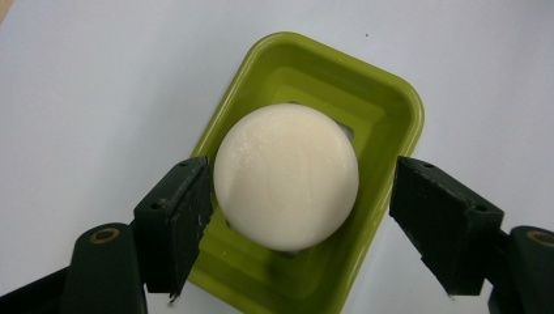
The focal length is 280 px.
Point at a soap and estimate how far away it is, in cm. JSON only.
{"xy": [285, 177], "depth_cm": 12.2}
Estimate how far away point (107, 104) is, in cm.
18.4
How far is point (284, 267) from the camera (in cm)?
15.2
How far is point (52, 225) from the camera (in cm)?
17.4
